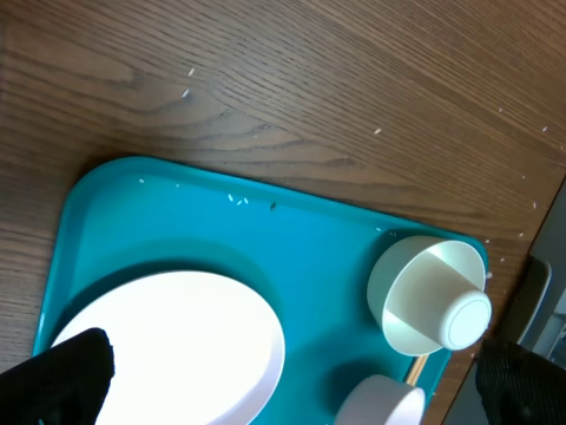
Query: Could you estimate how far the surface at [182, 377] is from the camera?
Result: Roughly 32.1 cm.
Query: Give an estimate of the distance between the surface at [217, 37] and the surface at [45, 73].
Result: Roughly 10.9 cm.
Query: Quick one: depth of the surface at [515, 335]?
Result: Roughly 44.7 cm.
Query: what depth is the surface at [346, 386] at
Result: Roughly 40.8 cm.
